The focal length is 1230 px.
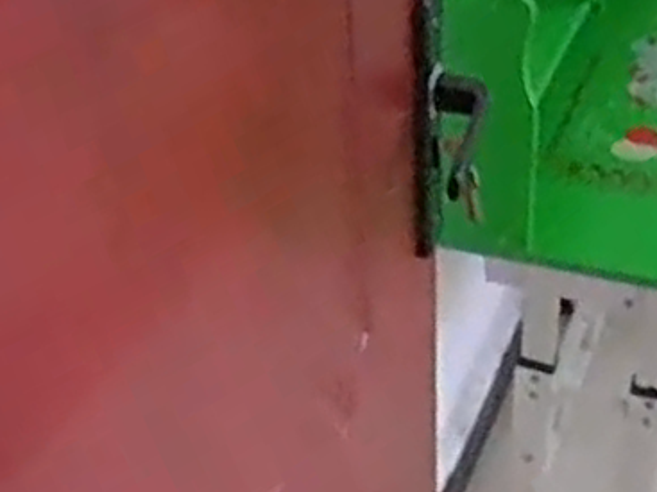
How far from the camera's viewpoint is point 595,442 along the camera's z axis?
1.701 m

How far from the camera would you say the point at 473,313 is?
191.7 cm

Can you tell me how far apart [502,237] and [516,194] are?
58 mm

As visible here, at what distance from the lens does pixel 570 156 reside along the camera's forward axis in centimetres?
158.2

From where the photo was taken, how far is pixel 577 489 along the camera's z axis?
1750mm

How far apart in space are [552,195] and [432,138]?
0.650m

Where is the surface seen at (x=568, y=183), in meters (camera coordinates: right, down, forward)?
(0.311, -0.081, 1.584)

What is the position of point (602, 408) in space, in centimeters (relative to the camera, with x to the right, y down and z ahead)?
(37.4, 22.2, 166.6)

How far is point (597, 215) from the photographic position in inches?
62.01

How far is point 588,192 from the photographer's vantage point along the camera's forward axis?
1577 millimetres

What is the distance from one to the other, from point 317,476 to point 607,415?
0.932 meters

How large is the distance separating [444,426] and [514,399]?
275 mm

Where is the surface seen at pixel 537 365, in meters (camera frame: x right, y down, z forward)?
(0.280, 0.160, 1.633)

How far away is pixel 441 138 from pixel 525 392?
2.555 feet

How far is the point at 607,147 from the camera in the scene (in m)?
1.582

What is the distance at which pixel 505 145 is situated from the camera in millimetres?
1310

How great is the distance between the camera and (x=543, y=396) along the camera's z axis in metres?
1.669
